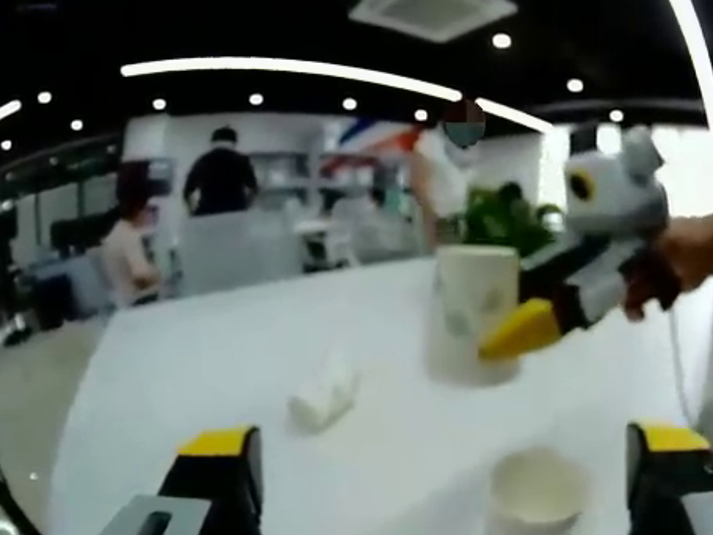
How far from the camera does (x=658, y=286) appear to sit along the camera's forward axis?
152 mm

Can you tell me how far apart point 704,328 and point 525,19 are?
3304 mm

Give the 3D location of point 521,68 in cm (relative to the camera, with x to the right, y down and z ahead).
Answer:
(204.4, -278.6, 356.2)

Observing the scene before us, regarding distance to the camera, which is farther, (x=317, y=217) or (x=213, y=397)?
(x=317, y=217)

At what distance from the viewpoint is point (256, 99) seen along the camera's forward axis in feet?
15.152

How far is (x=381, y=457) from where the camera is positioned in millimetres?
342

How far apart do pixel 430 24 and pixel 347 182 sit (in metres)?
3.584

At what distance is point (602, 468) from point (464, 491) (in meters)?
0.166

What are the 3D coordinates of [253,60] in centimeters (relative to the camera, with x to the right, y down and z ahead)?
(-125.4, -220.7, 301.6)

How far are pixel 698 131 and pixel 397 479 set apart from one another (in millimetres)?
5943

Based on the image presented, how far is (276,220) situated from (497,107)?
4.839m

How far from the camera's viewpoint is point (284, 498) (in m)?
0.285

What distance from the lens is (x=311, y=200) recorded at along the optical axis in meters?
5.327

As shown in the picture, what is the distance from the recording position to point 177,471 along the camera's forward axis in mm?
75

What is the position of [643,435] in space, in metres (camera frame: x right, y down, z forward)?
(0.091, 0.056, 0.069)

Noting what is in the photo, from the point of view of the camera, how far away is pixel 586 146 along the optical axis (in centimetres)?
169.4

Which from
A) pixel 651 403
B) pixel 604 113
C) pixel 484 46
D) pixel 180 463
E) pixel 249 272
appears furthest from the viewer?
pixel 604 113

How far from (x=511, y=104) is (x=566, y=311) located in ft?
19.387

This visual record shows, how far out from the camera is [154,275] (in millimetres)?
1863

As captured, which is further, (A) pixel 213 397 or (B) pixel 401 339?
(B) pixel 401 339

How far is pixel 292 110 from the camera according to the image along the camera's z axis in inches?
197.06

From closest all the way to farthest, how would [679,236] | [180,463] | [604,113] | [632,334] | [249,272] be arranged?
[180,463] → [679,236] → [632,334] → [249,272] → [604,113]
